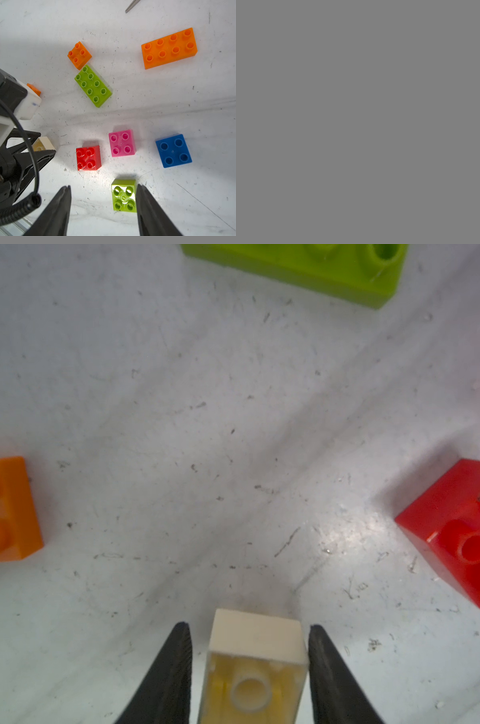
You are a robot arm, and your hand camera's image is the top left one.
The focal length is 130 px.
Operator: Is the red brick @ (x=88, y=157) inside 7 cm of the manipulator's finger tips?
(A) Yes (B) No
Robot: B
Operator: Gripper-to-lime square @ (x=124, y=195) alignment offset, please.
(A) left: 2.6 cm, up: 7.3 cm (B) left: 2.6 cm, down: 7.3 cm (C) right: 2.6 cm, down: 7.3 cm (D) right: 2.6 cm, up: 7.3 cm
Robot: C
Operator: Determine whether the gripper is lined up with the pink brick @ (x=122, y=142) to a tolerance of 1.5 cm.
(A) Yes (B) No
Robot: B
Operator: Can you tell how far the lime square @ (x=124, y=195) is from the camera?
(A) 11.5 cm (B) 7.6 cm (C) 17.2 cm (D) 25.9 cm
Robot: C
